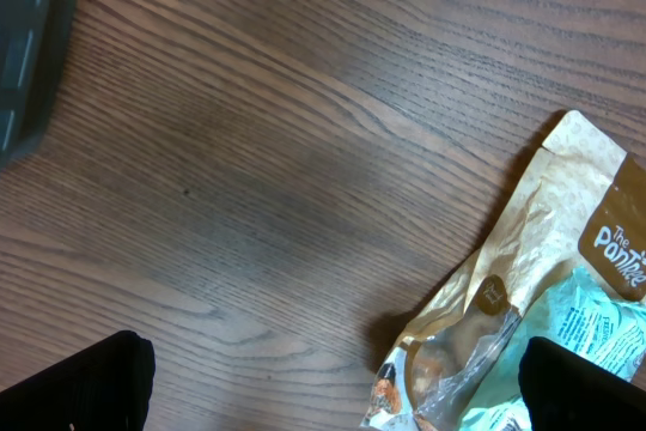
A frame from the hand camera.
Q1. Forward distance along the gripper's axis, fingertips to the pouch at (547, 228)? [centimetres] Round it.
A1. 11 centimetres

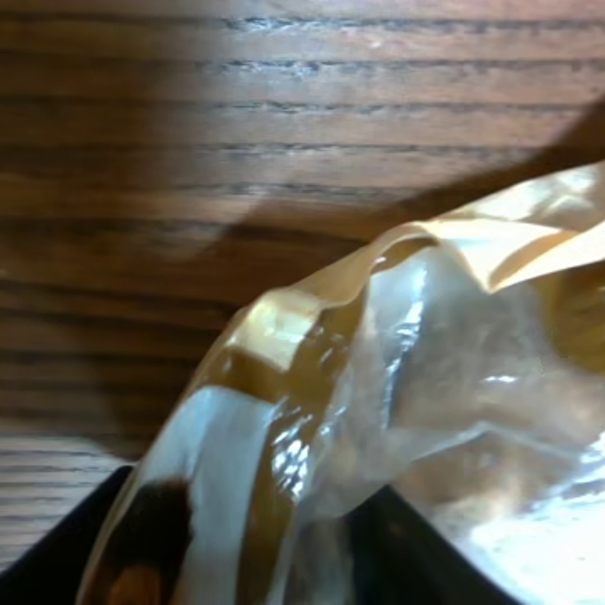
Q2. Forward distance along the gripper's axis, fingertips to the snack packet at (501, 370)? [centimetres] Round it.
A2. 1 centimetre

